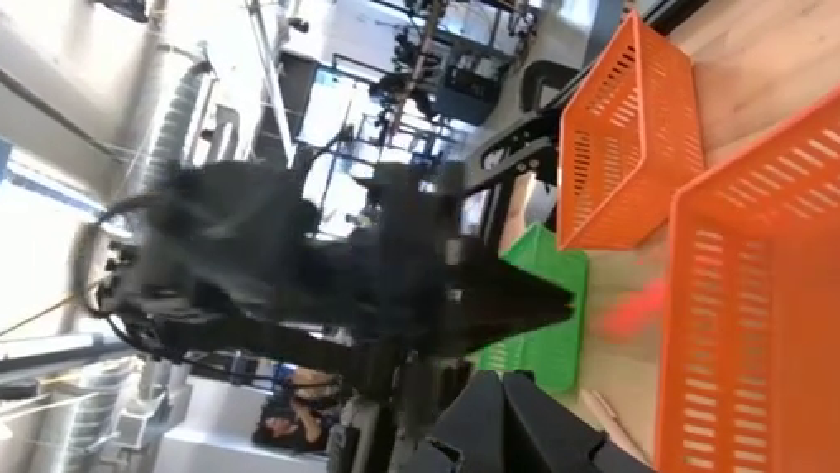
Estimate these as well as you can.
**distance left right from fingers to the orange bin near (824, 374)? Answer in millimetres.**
right: 148

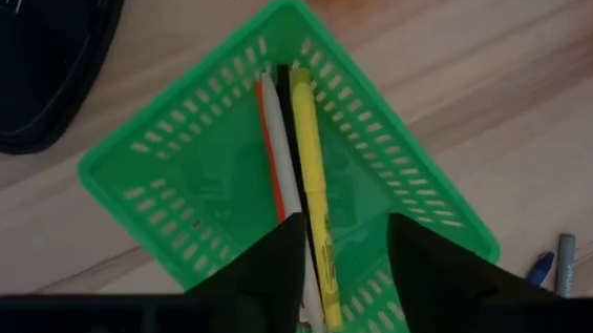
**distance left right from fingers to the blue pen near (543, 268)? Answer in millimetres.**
right: 137

